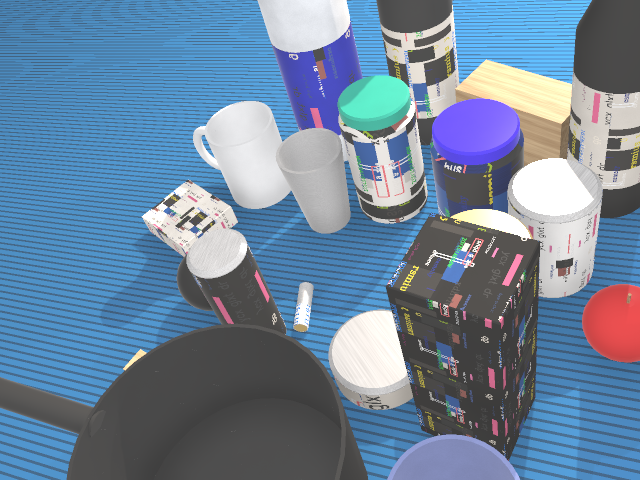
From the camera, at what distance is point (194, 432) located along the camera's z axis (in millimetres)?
588

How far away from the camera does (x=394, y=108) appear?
0.601 m

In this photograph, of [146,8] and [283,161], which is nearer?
[283,161]

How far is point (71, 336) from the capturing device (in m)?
0.702

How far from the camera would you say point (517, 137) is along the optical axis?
0.562 m

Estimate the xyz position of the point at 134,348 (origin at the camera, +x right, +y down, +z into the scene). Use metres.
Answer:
(-0.189, 0.110, 0.672)

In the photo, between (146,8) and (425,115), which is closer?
(425,115)

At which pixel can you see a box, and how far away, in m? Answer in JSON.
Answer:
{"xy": [469, 329], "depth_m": 0.387}

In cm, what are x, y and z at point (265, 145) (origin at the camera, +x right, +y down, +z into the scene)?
(-5.9, -10.2, 71.1)

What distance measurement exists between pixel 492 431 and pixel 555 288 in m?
0.168

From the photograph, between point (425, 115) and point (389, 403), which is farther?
point (425, 115)

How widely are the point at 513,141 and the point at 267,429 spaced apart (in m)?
0.324

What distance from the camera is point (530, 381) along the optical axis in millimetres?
502

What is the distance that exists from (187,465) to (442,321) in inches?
11.55

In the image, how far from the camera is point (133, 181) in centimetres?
85.3

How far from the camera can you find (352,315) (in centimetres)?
63.8

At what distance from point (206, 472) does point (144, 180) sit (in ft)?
1.372

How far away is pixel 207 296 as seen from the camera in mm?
562
